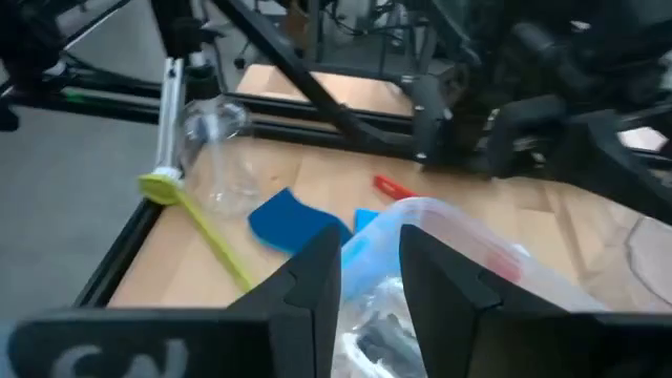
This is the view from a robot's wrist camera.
In terms of distance to the camera, which is greater: the spot at pixel (270, 47) or the spot at pixel (643, 49)?
A: the spot at pixel (270, 47)
B: the spot at pixel (643, 49)
A
Give an estimate of the distance between the spot at pixel (643, 49) and the spot at pixel (41, 19).
A: 64.5 centimetres
B: 180.3 centimetres
C: 107.8 centimetres
A
camera to the spot at pixel (235, 125) longer than camera to the spot at pixel (252, 196)?
A: Yes
B: No
B
